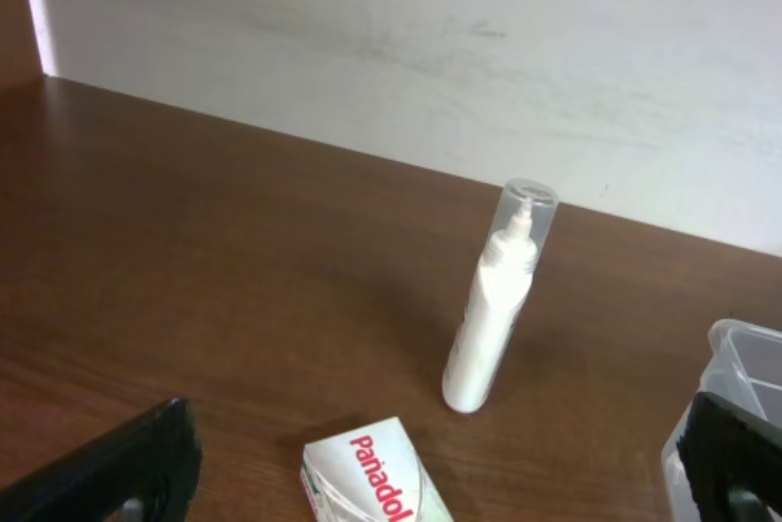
To touch the white Panadol box seen at (367, 480), the robot must shift its gripper 3.5 cm to the left, 12.5 cm down and 8.6 cm forward.
The left-right offset of the white spray bottle seen at (528, 202) with respect to the end effector is 4.2 cm to the right.
The axial distance from the jaws to the white spray bottle seen at (528, 202) is 16.9 cm.
